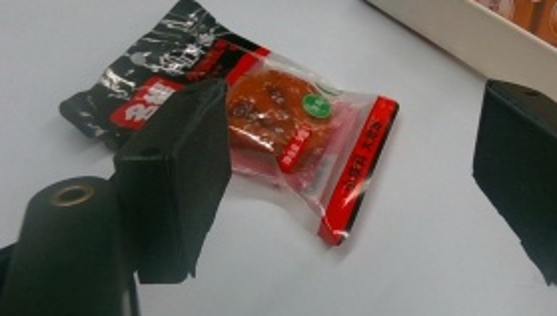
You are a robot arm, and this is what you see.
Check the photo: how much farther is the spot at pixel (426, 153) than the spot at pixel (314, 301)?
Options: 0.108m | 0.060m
0.060m
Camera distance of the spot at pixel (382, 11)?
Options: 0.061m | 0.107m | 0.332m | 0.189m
0.332m
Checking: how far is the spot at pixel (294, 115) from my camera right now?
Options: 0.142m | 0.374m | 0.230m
0.230m
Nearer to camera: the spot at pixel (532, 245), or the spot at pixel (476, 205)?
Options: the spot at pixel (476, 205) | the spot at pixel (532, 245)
the spot at pixel (532, 245)
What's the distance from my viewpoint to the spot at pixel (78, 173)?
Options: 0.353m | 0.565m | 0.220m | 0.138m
0.220m
